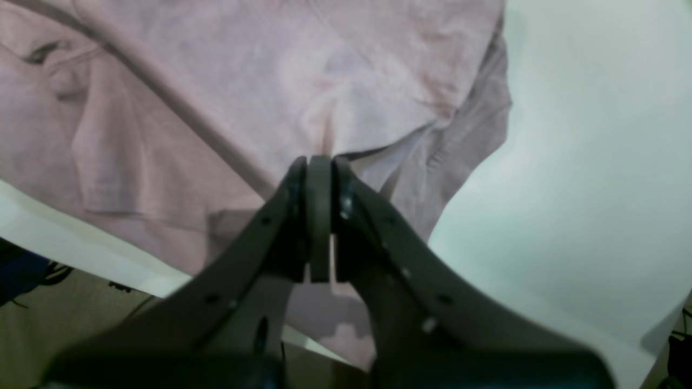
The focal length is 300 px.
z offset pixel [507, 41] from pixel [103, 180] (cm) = 3.8
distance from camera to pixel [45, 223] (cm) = 17.0
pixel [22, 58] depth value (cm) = 15.5
